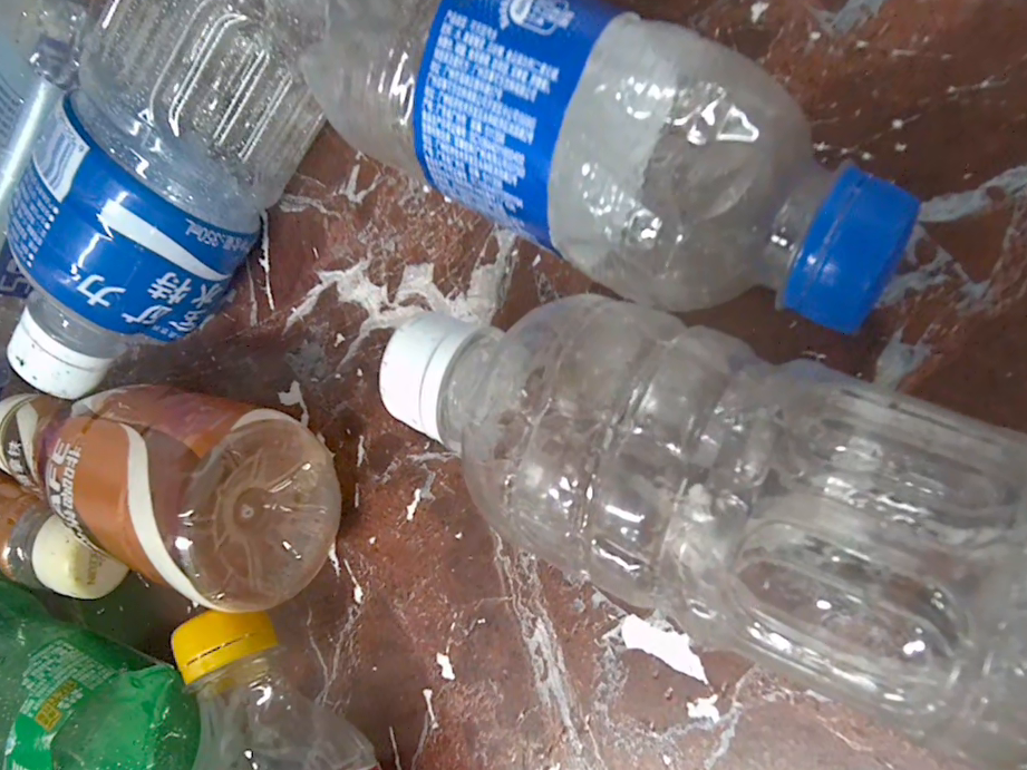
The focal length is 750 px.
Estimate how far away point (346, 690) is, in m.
0.27
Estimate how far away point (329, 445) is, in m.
0.26
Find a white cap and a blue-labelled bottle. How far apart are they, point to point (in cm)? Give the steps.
White cap: at (428, 342), depth ≈ 19.2 cm
Blue-labelled bottle: at (183, 128), depth ≈ 21.5 cm
Difference in the image plane ≈ 9.6 cm
Depth difference = 21.5 − 19.2 = 2.3 cm
Distance = √(difference in the image plane² + depth difference²) = √(9.6² + 2.3²) = 9.9 cm
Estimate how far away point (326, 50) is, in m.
0.19
